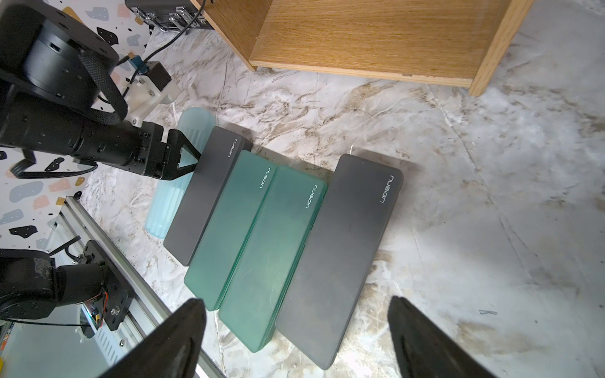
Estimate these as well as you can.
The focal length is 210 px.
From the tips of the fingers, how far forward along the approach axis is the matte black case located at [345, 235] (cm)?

Approx. 11.2 centimeters.

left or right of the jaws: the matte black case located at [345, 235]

Right.

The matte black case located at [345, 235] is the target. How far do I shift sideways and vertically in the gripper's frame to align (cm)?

Right 4.7 centimeters, down 5.0 centimeters.

